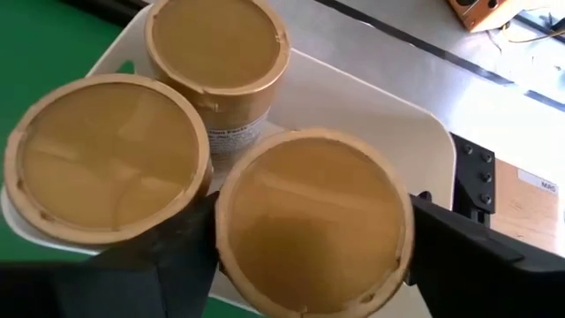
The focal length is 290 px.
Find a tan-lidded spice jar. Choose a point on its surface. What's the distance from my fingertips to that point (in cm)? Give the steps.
Where the fingertips would meet: at (309, 207), depth ≈ 10.9 cm
Tan-lidded spice jar: at (314, 217), depth ≈ 9.0 cm
Ahead = object depth - fingertip depth = 9.0 - 10.9 = -1.9 cm
Right of the fingertips ≈ 0.0 cm
Down from the fingertips ≈ 0.0 cm
Total distance = sqrt(ahead^2 + right^2 + down^2) = sqrt((-1.9)^2 + 0.0^2 + 0.0^2) = 1.9 cm
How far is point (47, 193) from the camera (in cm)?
9.2
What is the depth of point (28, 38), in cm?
22.5
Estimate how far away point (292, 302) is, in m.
0.082
